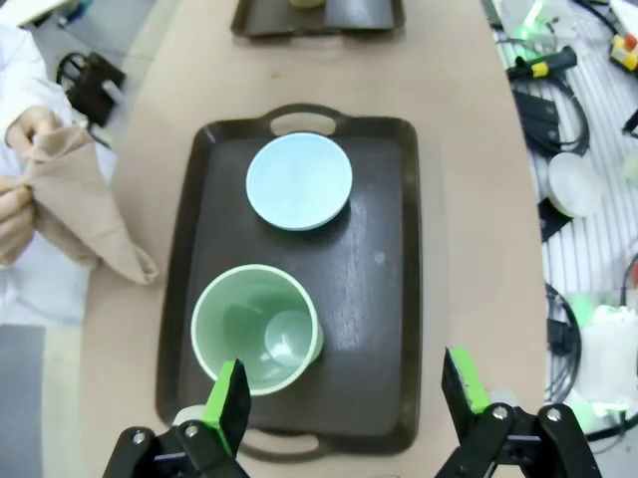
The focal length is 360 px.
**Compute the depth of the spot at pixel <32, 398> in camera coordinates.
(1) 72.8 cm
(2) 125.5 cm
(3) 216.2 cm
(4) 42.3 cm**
2

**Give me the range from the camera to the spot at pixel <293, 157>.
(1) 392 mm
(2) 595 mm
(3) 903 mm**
1

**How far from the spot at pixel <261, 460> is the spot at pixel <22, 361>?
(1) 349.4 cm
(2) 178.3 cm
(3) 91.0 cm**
2

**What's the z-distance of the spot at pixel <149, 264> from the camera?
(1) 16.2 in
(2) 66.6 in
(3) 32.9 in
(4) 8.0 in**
1

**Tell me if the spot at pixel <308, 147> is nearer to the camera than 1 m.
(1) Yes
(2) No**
1

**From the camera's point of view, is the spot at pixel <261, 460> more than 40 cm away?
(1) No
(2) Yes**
1

